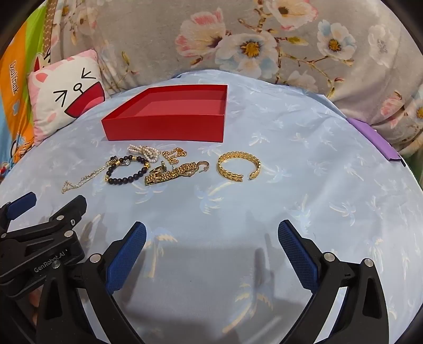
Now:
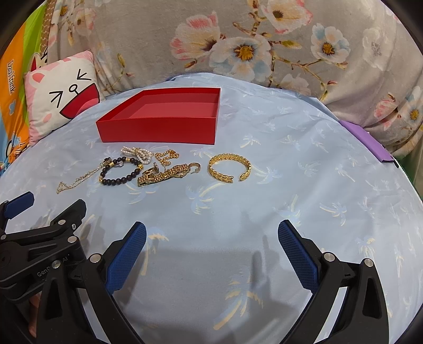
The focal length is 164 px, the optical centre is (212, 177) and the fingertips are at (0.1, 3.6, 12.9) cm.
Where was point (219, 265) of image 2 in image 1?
[228, 267]
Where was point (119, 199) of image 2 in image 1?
[126, 198]
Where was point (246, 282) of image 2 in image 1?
[257, 284]
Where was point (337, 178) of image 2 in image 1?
[346, 177]
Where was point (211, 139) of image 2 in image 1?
[219, 137]
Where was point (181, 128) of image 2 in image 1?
[188, 125]
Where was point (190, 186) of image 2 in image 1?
[198, 185]
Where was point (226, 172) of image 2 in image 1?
[235, 170]
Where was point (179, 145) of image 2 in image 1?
[187, 143]
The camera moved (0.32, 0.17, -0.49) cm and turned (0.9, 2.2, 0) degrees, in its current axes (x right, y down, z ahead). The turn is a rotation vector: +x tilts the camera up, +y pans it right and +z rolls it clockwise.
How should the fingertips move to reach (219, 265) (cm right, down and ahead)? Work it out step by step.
Match in image 1: (228, 267)
Lens distortion: too large to triangulate
Depth ≈ 12.8 cm
Right of the camera ≈ 0.6 cm
Down from the camera ≈ 7.6 cm
From the fingertips = (right, down, depth) - fingertips = (0.6, 7.6, 12.8) - (0.1, 3.6, 12.9) = (0.5, 4.0, -0.1) cm
Is that point where the fingertips would close? no
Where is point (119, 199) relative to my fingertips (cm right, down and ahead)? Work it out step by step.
Match in image 1: (126, 198)
Lens distortion: too large to triangulate
Depth ≈ 17.7 cm
Right of the camera ≈ -11.4 cm
Down from the camera ≈ 2.7 cm
From the fingertips = (right, down, depth) - fingertips = (-11.4, 2.7, 17.7) - (0.1, 3.6, 12.9) = (-11.5, -0.9, 4.8) cm
Is that point where the fingertips would close? no
